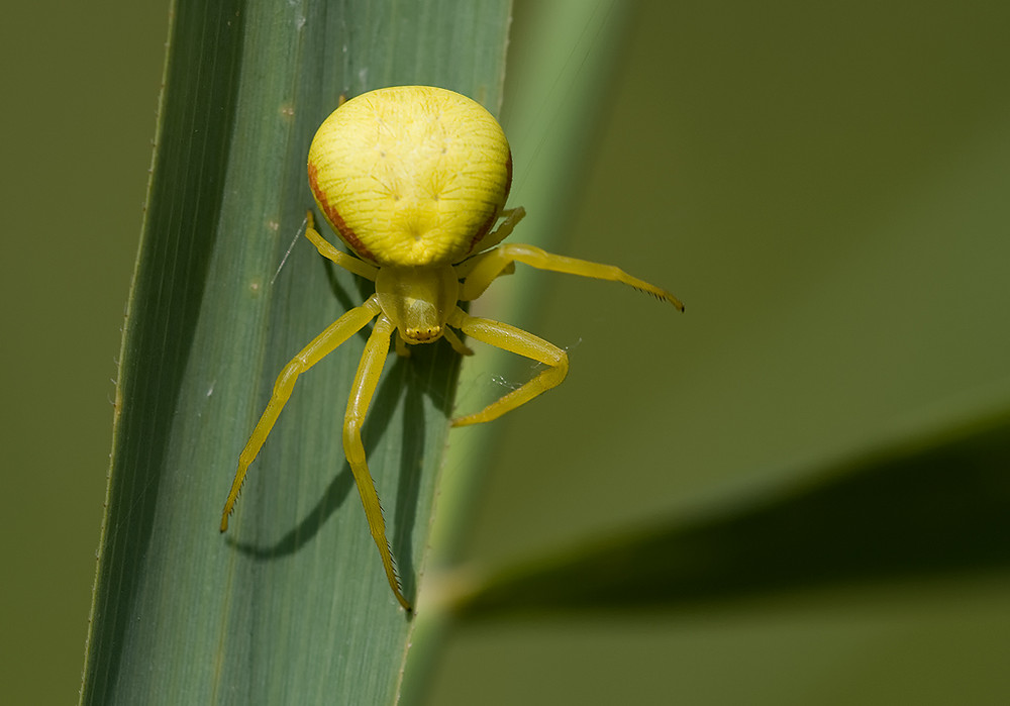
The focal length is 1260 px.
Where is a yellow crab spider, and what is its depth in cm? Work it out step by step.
Position in the image: (415, 256)
Edges: (395, 595), (443, 90)
Apparent span = √((443 - 395)² + (595 - 90)²) = 507 px
Real span ≈ 1.8 cm
Depth = focal length × real span / apparent span = 1260 × 1.8 / 507 = 4.5 cm
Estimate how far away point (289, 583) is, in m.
0.042
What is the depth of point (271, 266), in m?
0.044
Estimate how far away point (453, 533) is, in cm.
4.4
